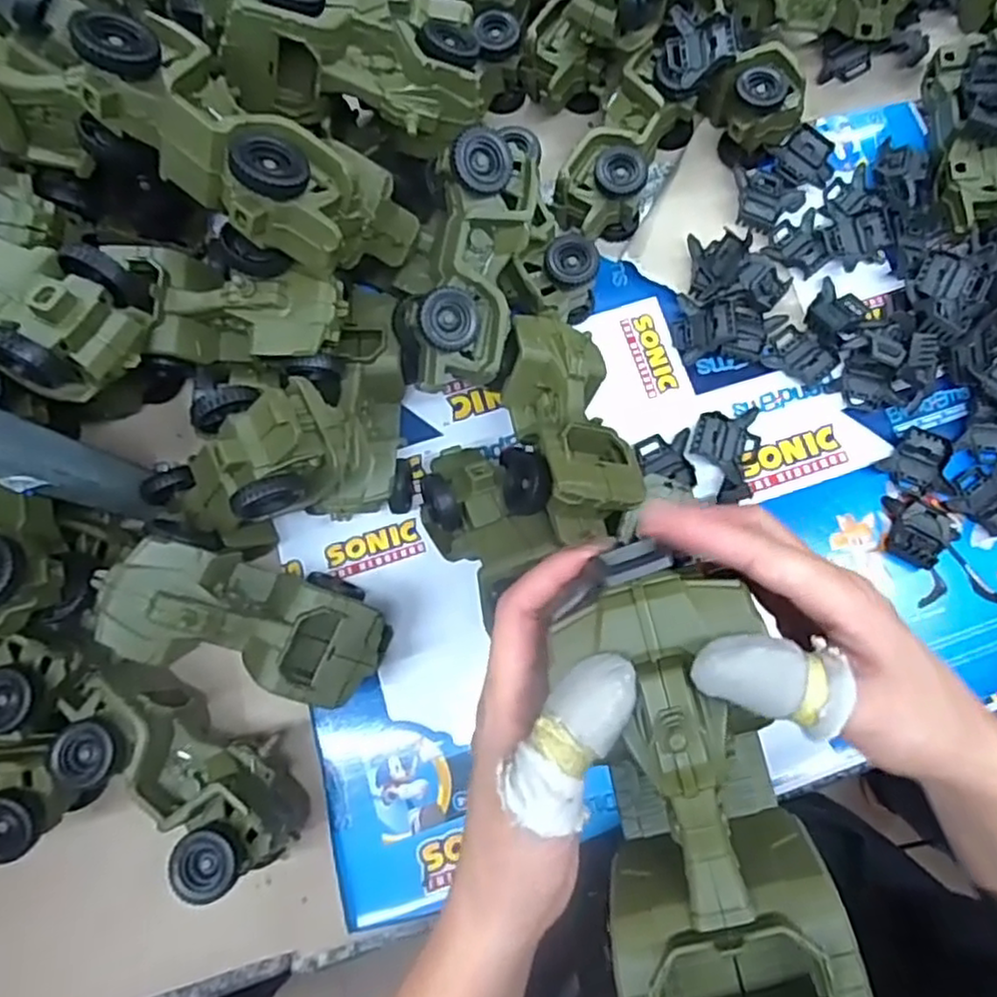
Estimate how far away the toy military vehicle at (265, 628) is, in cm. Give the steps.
Edges: (97, 587), (382, 659)
Actual span ≈ 20.6 cm
Span in the image = √((382 - 97)² + (659 - 587)²) = 294 px
Focal length ≈ 690 px
Distance from the camera = focal length · actual span / span in the image = 690 · 20.6 / 294 = 48.3 cm
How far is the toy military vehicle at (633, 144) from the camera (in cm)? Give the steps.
Edges: (655, 53), (556, 215)
Actual span ≈ 16.7 cm
Span in the image = √((655 - 556)² + (215 - 53)²) = 190 px
Distance from the camera = focal length · actual span / span in the image = 690 · 16.7 / 190 = 60.6 cm
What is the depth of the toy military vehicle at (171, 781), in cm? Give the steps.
Edges: (120, 659), (262, 868)
Actual span ≈ 18.0 cm
Span in the image = √((262 - 120)² + (868 - 659)²) = 253 px
Distance from the camera = focal length · actual span / span in the image = 690 · 18.0 / 253 = 49.1 cm
